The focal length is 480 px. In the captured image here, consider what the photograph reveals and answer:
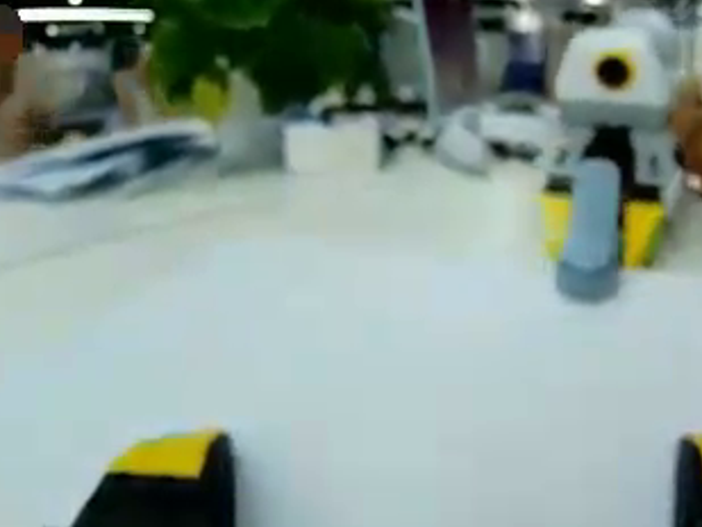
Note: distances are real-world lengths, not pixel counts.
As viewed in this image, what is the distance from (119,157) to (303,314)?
41.2cm

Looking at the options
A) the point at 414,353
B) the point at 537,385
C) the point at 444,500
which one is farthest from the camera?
the point at 414,353

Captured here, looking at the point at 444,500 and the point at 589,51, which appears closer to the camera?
the point at 444,500

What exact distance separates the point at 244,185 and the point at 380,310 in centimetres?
29.6

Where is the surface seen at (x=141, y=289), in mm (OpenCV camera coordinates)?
(-114, 16, 245)

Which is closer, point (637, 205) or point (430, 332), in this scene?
point (430, 332)

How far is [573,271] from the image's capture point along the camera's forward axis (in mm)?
189

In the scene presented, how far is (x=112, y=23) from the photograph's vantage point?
4.886 meters

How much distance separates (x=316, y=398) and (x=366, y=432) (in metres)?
0.024

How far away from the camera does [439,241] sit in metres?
0.288

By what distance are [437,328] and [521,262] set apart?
0.277 feet

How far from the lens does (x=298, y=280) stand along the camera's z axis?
245mm

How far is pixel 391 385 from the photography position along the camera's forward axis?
0.160 meters

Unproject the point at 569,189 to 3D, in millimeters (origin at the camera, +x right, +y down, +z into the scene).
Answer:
(127, -43, 261)

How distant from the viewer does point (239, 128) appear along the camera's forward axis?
55.2 centimetres

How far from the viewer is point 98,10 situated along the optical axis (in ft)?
15.636

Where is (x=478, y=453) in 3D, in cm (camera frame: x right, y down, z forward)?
(3.3, 5.4, 12.5)

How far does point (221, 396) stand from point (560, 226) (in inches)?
7.40

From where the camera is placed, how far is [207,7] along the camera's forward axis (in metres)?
0.414

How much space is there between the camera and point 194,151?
0.617m

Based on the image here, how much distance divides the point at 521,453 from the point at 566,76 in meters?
0.255

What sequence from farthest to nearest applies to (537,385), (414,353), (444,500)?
(414,353) > (537,385) > (444,500)

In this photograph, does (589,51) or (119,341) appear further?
(589,51)
